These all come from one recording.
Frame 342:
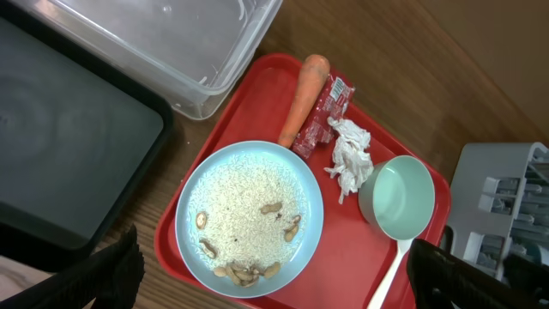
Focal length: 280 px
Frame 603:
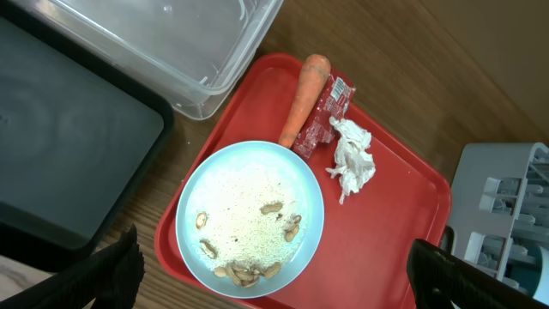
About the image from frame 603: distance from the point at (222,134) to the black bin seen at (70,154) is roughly 158 millimetres
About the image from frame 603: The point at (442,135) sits 497 millimetres from the camera.
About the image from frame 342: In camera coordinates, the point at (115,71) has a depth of 276 millimetres.
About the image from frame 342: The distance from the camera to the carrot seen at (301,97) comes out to 351 millimetres.
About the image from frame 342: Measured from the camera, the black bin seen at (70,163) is 281 millimetres away.
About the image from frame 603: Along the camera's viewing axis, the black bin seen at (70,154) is 280 millimetres out.
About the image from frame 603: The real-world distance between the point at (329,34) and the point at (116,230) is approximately 380 millimetres.
